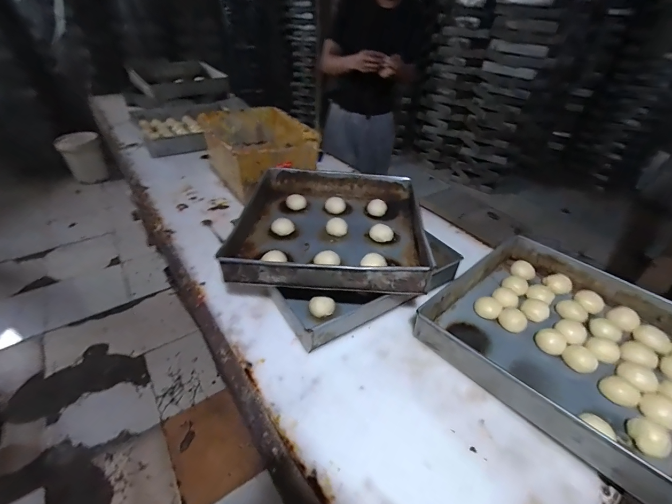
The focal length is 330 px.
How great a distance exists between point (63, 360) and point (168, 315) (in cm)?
49.4

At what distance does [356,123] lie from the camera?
1730mm

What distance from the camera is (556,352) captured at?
0.624 meters

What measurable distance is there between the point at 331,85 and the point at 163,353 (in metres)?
1.630

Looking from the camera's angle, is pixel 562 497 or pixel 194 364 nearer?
pixel 562 497

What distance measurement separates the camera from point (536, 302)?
717 millimetres

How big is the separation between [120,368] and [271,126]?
129.3cm

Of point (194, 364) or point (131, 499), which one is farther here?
point (194, 364)

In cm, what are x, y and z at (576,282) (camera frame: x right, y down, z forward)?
(55.0, 7.0, 75.7)

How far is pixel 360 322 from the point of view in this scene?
2.157ft

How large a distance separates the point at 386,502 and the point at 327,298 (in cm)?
36.6

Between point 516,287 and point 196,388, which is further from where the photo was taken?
point 196,388

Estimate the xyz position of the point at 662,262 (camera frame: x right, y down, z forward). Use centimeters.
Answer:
(112.1, 3.8, 113.9)

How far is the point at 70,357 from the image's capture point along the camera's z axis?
1589 mm

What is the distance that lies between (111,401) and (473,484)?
1535 millimetres

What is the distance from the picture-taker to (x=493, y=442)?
19.94 inches

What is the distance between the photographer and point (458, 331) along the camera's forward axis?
66.5 cm

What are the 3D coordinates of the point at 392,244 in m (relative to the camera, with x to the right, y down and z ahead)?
(0.133, -0.018, 0.772)

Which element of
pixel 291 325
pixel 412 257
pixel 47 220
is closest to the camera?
pixel 291 325

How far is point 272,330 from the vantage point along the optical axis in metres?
0.653

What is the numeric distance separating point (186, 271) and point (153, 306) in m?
1.319

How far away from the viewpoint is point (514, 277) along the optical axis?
0.782m

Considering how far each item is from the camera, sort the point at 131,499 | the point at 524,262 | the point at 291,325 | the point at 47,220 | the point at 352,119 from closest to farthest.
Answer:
the point at 291,325 < the point at 524,262 < the point at 131,499 < the point at 352,119 < the point at 47,220
